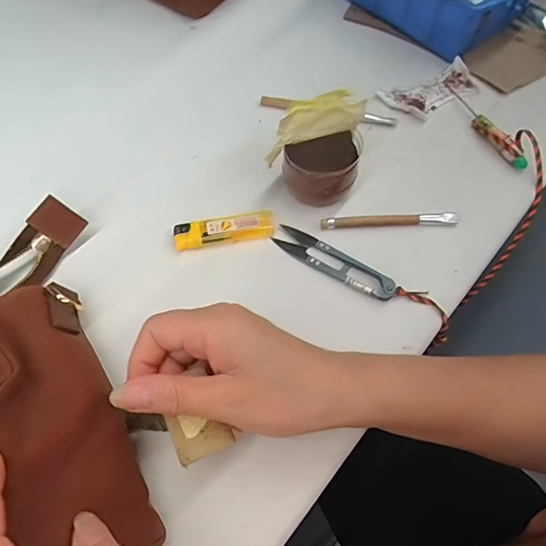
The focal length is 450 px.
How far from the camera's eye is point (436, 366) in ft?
0.876

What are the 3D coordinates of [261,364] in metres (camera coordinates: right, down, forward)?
(-0.006, 0.046, 0.224)

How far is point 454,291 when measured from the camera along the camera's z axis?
0.343 metres

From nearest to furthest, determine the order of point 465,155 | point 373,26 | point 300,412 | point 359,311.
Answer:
point 300,412 → point 359,311 → point 465,155 → point 373,26

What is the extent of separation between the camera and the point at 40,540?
0.200 m

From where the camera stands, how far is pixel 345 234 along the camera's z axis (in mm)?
356

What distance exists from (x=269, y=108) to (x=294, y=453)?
12.10 inches

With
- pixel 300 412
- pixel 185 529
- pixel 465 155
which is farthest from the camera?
pixel 465 155

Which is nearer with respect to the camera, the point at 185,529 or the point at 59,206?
the point at 185,529

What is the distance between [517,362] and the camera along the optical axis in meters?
0.291

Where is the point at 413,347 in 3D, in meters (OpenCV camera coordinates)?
(0.100, 0.053, 0.319)

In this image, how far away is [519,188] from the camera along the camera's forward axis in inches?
15.41

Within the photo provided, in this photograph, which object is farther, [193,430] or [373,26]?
[373,26]

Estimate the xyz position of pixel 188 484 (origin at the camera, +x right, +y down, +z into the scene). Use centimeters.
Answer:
(-5.1, 12.8, 27.2)

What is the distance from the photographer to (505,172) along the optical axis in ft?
1.315

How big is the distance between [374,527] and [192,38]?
556 millimetres

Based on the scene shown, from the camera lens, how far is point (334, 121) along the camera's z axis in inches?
13.26

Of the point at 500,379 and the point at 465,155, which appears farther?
the point at 465,155

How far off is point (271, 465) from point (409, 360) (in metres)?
0.107

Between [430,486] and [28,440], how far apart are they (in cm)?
36.7

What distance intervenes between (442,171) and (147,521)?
358 mm

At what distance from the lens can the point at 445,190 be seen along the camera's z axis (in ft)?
1.309

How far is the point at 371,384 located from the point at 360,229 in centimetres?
15.1
